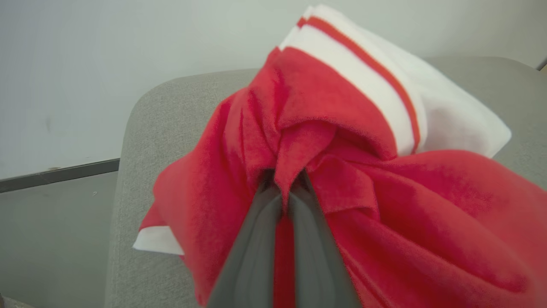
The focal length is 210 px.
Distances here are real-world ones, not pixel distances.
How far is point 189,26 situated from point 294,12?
0.607 ft

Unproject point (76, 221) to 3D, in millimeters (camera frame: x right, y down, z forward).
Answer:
(-418, 142, 437)

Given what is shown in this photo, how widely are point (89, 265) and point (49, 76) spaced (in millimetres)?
360

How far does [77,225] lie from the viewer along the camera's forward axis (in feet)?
1.42

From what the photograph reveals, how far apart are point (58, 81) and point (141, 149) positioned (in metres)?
0.38

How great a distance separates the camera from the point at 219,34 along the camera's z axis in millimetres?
379

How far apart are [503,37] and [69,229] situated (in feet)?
3.63

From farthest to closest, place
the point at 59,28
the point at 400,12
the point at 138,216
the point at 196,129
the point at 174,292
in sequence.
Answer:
1. the point at 400,12
2. the point at 59,28
3. the point at 196,129
4. the point at 138,216
5. the point at 174,292

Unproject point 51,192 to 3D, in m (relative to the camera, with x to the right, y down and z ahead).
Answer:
(-0.507, 0.086, 0.465)

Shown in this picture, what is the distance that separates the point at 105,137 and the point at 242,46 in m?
0.40

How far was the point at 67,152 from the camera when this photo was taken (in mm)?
517

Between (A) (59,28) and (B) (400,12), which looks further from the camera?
(B) (400,12)

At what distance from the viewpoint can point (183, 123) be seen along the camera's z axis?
7.03 inches

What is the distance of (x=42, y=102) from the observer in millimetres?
398

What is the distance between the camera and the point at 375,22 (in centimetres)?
41.3

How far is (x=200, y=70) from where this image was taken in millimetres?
427

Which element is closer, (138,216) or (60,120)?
(138,216)

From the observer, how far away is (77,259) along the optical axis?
39.8 cm

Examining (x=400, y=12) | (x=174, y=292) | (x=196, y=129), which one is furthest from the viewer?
(x=400, y=12)

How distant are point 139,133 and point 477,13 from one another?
0.67 metres

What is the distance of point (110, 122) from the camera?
1.572 ft

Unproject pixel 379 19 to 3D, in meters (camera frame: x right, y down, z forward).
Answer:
(0.209, -0.266, 0.409)

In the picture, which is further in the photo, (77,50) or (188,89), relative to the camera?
(77,50)
